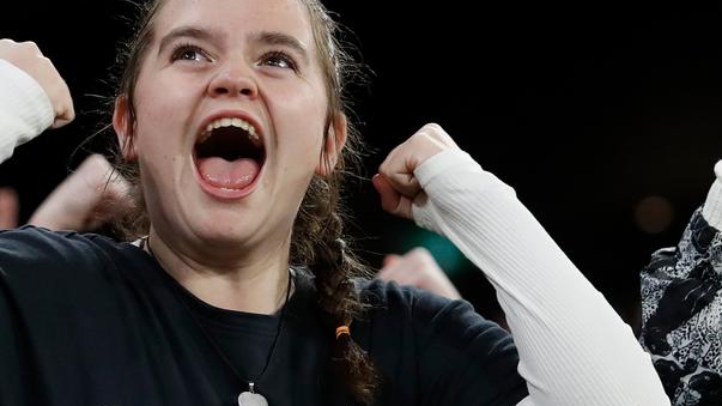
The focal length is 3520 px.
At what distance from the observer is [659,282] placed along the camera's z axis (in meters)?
4.27

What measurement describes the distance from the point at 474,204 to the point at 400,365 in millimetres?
222

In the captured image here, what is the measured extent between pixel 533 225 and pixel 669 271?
0.98 feet

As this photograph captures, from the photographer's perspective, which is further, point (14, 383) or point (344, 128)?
point (344, 128)

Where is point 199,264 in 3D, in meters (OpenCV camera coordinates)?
(-0.18, 0.07, 4.03)

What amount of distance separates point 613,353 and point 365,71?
1.16 m

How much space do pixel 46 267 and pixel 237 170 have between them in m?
0.32

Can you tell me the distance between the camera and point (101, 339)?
3.74 m

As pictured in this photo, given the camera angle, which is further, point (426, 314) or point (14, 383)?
point (426, 314)

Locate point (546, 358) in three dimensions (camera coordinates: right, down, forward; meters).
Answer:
(0.21, 0.17, 3.90)

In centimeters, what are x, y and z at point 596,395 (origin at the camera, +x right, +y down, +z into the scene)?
(26, 21, 384)

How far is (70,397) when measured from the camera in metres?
3.63

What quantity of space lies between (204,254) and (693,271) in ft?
2.06

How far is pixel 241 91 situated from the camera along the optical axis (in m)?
3.96

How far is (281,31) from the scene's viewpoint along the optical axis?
4.10 metres

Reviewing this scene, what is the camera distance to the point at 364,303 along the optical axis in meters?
4.21

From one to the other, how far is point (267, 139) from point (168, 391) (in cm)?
38

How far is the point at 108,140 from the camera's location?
4621 millimetres

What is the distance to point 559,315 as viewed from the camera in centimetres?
391

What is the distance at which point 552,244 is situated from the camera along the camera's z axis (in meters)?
4.01
